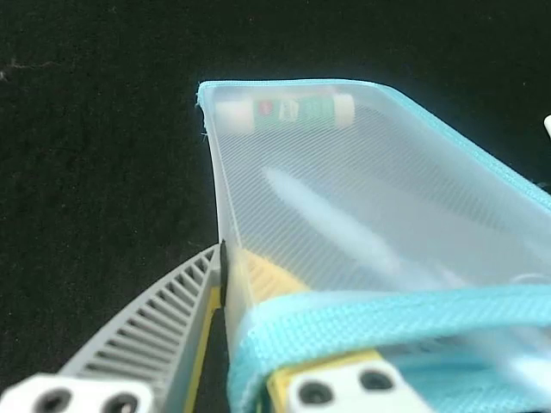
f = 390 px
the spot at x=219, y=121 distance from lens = 259 mm
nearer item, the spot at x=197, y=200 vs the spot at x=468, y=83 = the spot at x=197, y=200
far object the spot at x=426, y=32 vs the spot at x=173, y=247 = the spot at x=426, y=32
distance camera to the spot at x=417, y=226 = 236 mm
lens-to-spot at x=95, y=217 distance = 245 mm
